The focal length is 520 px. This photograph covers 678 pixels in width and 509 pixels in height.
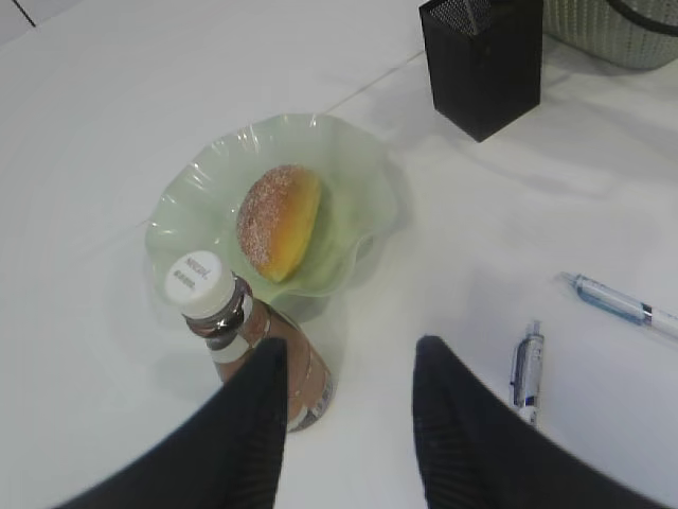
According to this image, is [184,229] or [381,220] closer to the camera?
[381,220]

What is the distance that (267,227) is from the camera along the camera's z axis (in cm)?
41.0

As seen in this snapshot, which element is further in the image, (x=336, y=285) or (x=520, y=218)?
(x=520, y=218)

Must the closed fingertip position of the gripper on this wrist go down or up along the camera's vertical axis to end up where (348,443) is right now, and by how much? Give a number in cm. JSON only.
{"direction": "down", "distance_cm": 10.8}

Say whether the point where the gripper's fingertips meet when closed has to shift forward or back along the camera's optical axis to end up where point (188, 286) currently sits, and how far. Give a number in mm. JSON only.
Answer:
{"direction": "forward", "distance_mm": 137}

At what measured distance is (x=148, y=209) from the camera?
55.4 cm

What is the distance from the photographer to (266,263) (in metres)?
0.41

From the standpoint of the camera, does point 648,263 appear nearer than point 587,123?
Yes

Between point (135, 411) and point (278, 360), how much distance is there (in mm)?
362

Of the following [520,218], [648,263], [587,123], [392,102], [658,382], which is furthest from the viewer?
[392,102]

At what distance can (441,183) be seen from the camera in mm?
468

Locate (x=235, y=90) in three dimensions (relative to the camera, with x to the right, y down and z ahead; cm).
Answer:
(-12.8, -17.9, 64.1)

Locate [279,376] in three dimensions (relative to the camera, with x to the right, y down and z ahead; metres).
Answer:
(-0.012, 0.028, 0.106)

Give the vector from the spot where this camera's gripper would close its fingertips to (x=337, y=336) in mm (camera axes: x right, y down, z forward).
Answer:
(-4, 46, 284)

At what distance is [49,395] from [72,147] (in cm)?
33.9

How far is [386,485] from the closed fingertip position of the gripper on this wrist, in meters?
0.25

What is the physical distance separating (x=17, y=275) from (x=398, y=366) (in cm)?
41.8

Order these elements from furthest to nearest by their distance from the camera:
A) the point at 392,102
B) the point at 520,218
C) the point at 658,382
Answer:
the point at 392,102
the point at 520,218
the point at 658,382

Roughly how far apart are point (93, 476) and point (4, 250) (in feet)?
1.01

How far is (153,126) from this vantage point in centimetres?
64.2

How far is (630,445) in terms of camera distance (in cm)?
31.1

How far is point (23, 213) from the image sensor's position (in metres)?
0.61

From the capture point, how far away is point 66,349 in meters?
0.47

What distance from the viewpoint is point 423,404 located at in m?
0.11

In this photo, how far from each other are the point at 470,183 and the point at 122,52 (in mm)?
582

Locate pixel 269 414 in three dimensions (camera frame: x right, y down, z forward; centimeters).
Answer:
(-1.3, 3.3, 9.8)

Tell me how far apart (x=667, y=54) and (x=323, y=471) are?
0.45 m
